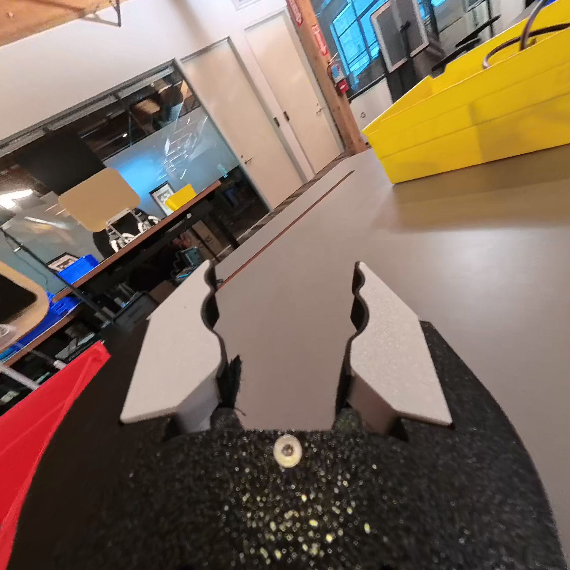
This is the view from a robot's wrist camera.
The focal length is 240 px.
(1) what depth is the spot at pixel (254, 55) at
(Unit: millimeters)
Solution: 3780 mm
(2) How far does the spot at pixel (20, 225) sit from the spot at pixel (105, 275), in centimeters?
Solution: 252.3 cm
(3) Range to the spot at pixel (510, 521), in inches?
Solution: 1.7 in
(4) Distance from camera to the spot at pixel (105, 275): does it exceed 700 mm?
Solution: Yes
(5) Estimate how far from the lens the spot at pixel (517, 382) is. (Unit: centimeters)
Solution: 12.5 cm
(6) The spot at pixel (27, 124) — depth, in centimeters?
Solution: 265.1 cm
